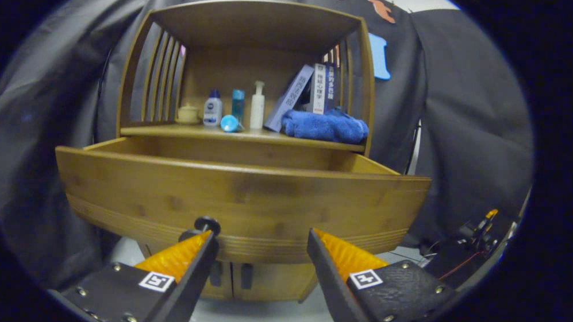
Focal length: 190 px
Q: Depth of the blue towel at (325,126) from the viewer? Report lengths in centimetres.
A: ~35.5 cm
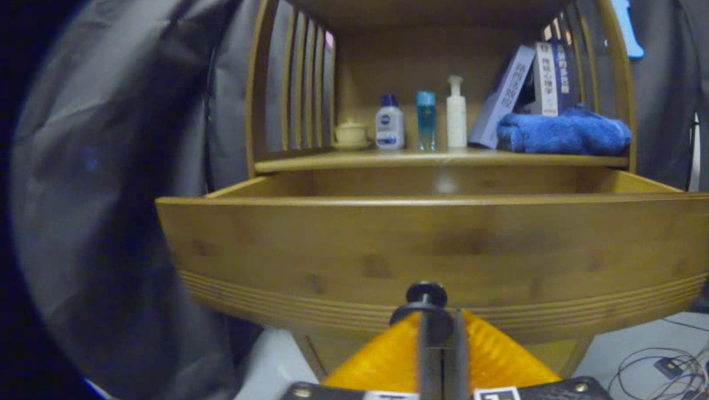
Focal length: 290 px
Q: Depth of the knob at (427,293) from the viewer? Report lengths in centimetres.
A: ~14.9 cm
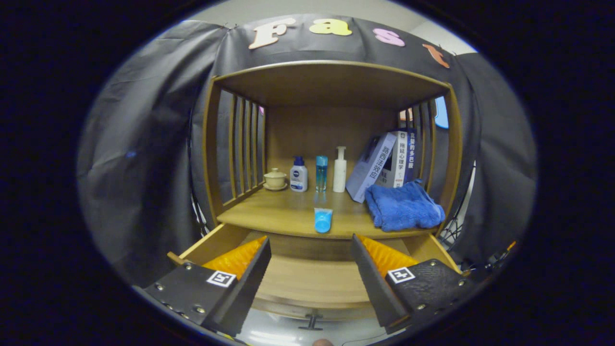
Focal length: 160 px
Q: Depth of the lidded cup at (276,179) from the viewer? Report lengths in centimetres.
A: ~54.1 cm
